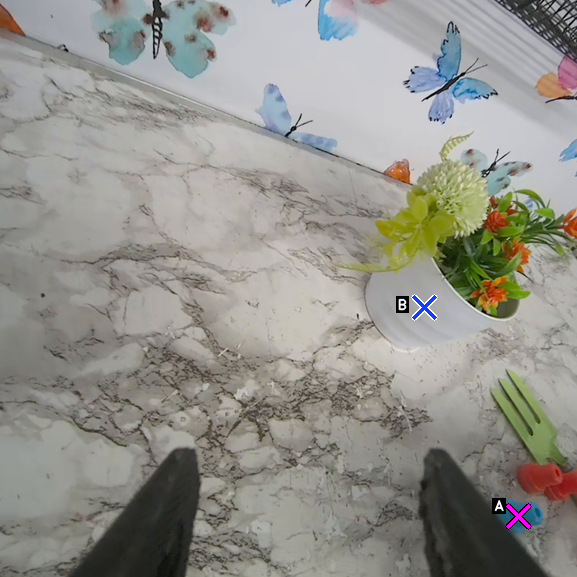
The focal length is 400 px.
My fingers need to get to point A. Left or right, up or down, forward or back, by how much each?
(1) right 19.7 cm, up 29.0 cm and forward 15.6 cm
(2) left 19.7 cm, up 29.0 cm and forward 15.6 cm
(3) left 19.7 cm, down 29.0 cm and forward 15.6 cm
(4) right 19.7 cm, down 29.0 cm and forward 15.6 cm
4
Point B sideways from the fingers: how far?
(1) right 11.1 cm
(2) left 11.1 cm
1
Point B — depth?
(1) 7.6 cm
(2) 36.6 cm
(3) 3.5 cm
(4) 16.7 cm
2
